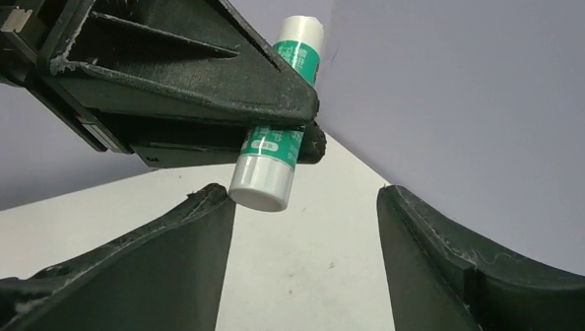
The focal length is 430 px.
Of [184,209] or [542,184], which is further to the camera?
[542,184]

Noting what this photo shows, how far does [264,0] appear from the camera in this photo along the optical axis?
69.9 cm

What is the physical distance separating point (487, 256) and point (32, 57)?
140mm

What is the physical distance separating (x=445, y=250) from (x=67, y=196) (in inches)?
26.13

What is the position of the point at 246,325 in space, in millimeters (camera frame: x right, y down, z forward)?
(-53, 186, 512)

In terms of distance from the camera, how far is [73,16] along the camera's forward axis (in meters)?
0.137

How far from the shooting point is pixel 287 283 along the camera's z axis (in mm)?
569

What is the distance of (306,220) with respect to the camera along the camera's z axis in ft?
2.208

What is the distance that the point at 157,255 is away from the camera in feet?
0.287

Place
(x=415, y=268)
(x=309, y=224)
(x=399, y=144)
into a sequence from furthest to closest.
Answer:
(x=399, y=144) > (x=309, y=224) > (x=415, y=268)

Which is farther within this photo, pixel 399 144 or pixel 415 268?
pixel 399 144

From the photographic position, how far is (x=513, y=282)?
0.204 feet

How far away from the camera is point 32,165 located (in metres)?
0.631

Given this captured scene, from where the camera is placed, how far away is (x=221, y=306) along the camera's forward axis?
52.7 centimetres

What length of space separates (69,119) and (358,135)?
27.43 inches

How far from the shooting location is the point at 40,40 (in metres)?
0.135

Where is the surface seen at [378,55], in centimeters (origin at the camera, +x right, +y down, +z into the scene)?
(15.0, -19.1, 72.9)

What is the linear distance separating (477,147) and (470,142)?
1.3 cm

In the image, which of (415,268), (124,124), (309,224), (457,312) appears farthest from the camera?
(309,224)

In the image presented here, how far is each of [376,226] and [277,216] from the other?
160 millimetres

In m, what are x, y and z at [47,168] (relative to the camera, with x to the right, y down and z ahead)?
(-0.361, 0.004, 0.647)

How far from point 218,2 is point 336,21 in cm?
68.3

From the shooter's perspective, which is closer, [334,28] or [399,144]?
[399,144]
